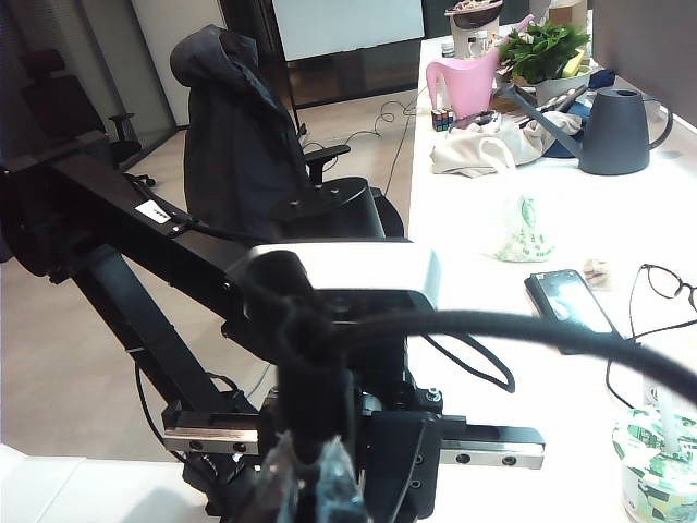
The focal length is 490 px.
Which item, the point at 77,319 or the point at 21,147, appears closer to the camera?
the point at 77,319

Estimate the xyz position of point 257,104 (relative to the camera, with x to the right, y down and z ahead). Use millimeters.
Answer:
(-285, -455, 1451)

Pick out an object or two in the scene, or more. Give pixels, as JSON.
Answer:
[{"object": "cable", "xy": [524, 326]}]

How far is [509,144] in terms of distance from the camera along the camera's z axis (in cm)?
123.3

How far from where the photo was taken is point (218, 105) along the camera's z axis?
4.940 feet

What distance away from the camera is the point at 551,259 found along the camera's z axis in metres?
0.88

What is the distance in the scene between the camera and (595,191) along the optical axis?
1077mm

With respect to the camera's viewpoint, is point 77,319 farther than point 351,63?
No

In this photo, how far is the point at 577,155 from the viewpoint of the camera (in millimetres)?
1183

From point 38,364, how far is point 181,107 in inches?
138.20

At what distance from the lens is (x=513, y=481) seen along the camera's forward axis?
0.54m

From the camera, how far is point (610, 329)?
685 mm

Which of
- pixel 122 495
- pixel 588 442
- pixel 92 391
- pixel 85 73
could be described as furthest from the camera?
pixel 85 73

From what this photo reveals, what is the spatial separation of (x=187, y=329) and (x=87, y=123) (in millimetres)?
2309

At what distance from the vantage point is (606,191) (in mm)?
1068

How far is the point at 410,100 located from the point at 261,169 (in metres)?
3.57

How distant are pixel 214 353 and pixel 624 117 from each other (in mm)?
1724

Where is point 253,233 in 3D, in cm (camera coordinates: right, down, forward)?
(-32.1, -8.3, 156.3)
